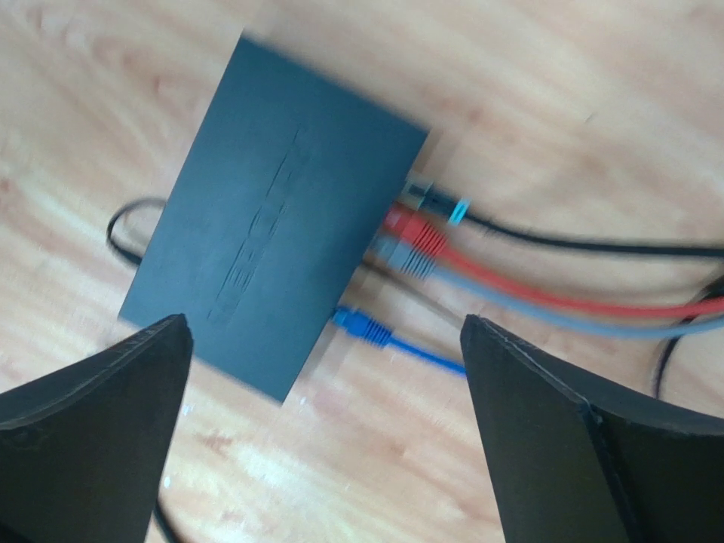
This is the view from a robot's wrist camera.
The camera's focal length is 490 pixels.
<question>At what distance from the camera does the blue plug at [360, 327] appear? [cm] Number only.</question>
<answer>25.9</answer>
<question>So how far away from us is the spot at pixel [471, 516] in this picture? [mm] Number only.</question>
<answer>300</answer>
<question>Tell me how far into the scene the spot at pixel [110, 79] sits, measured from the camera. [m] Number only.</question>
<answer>0.250</answer>
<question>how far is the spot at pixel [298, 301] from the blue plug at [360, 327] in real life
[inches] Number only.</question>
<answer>1.4</answer>
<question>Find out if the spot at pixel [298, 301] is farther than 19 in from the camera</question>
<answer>No.</answer>
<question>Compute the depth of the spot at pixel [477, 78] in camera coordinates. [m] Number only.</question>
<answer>0.247</answer>
